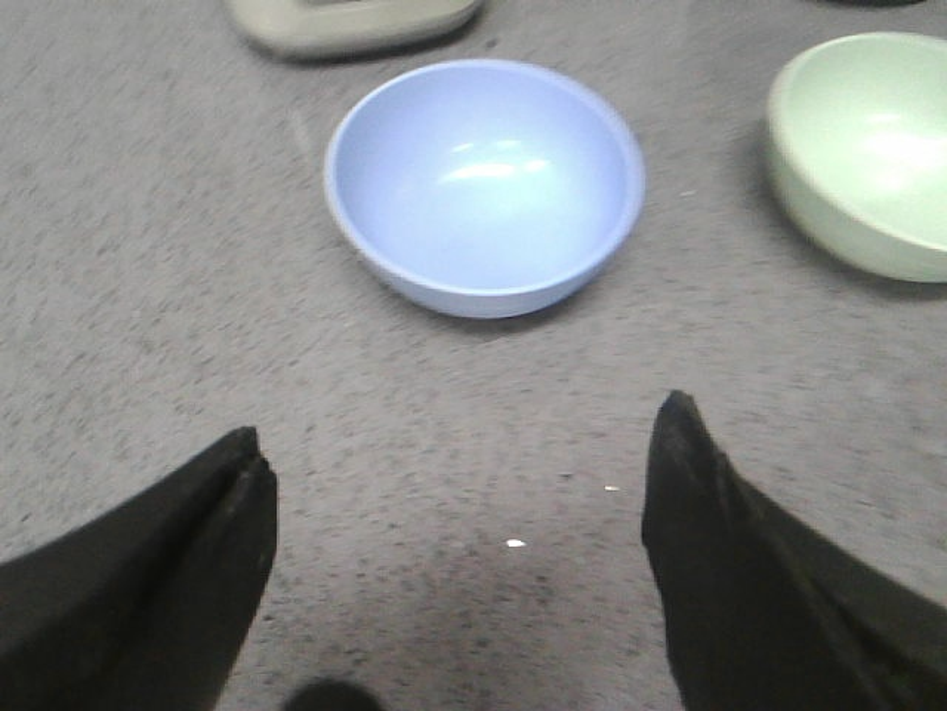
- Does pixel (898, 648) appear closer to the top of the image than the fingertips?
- No.
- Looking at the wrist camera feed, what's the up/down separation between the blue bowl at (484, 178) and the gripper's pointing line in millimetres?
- 13 mm up.
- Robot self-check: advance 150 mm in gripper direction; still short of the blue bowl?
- Yes.
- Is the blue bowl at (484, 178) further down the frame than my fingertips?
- No.
